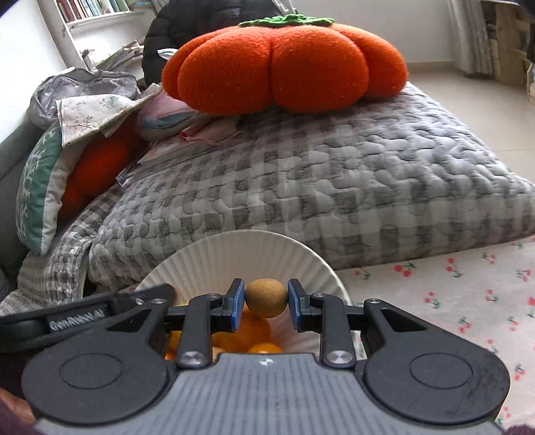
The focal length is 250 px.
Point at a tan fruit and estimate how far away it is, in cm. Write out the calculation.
Position in the image: (266, 298)
Endpoints: (266, 278), (266, 318)
Apparent size = 318 − 278 = 40 px
Actual size ≈ 2.2 cm
Distance from the camera = focal length × actual size ÷ apparent size = 250 × 2.2 ÷ 40 = 13.8 cm
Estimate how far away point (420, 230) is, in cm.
16.9
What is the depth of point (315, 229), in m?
0.195
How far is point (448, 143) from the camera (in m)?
0.171
